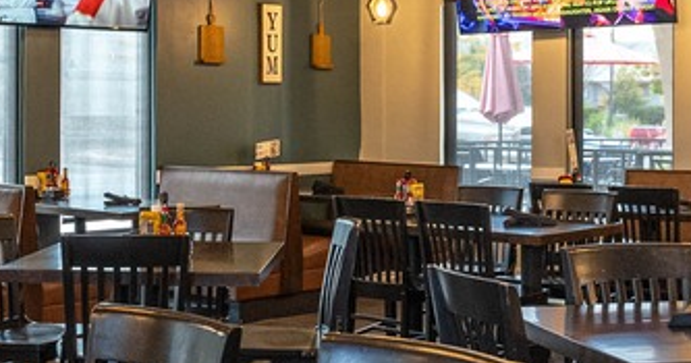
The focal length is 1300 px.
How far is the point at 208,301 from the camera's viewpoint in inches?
199

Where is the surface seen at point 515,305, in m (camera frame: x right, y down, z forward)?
(0.40, 0.29, 3.13)

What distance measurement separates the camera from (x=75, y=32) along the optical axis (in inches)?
344

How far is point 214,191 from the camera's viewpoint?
27.9 feet

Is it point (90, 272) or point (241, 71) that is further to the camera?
point (241, 71)

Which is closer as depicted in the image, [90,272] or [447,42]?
[90,272]

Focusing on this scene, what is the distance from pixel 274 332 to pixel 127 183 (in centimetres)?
426

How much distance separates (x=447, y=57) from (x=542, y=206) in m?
3.66

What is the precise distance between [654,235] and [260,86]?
12.9ft

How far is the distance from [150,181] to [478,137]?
271cm

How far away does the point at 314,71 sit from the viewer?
34.3 ft

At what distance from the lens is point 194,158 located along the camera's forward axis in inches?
373

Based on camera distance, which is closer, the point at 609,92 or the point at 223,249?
the point at 223,249

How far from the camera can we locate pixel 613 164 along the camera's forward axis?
9635mm

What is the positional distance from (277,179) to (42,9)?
186 cm

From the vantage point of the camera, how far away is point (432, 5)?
10.4 meters

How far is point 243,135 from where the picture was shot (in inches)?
388

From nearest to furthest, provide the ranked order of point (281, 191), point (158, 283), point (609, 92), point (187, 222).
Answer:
1. point (158, 283)
2. point (187, 222)
3. point (281, 191)
4. point (609, 92)

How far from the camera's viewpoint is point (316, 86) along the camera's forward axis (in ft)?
34.3

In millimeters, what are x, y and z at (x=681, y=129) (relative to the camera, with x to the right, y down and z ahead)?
(2346, -368, 9216)

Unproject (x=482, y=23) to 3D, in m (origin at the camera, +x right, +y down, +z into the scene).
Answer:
(1.03, -1.20, 9.85)

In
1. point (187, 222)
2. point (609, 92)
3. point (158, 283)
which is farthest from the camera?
point (609, 92)

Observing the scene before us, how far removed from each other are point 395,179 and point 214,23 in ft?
6.10
